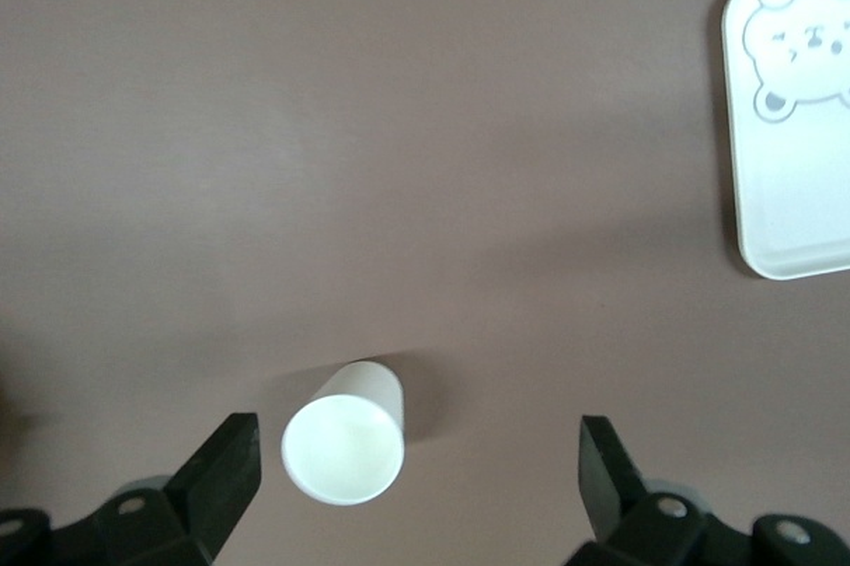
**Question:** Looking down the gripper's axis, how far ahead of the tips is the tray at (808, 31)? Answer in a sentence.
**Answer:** The gripper's remaining advance to be level with the tray is 23.7cm.

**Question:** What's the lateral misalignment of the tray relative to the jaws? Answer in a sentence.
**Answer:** To line the gripper up with the tray, it needs to move 26.3cm to the right.

